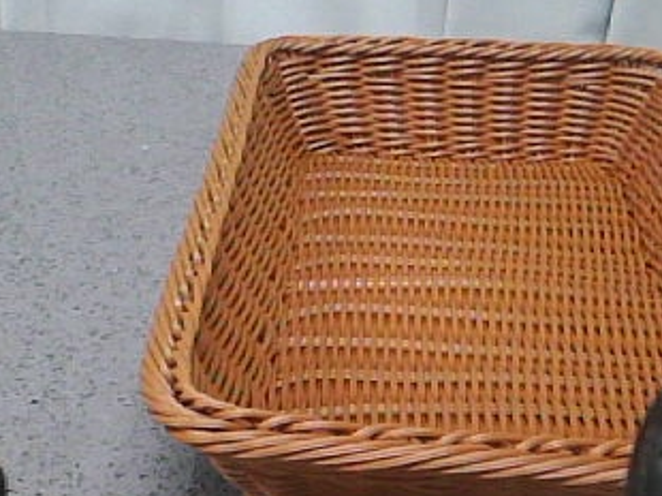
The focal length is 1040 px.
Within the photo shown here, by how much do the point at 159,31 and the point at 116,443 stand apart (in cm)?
44.0

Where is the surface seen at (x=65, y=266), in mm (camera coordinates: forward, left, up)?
(494, 125, -9)

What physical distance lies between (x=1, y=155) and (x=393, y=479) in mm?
375

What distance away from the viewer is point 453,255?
498 millimetres

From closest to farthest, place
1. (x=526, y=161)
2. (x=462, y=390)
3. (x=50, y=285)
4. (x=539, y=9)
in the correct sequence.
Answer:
(x=462, y=390) < (x=50, y=285) < (x=526, y=161) < (x=539, y=9)

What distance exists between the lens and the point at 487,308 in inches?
18.15

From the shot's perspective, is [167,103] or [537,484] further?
[167,103]

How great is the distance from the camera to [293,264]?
483mm

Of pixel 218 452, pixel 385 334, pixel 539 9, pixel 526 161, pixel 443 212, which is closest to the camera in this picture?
pixel 218 452

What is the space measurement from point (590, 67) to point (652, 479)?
19.58 inches

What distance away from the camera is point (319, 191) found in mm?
549

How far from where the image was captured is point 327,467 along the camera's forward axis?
291mm

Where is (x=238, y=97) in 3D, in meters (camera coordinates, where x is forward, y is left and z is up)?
(0.507, 0.045, 0.073)

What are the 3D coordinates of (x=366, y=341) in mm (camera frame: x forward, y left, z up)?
(436, -15, -39)

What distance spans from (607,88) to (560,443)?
1.068 ft

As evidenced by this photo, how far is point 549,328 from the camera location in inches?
17.71

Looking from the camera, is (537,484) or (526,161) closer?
(537,484)

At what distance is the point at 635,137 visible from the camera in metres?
0.566

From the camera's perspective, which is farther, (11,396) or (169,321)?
(11,396)

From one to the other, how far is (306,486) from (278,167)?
0.776ft

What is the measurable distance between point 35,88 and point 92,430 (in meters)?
0.346

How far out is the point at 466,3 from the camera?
738mm

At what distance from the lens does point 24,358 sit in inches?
17.01
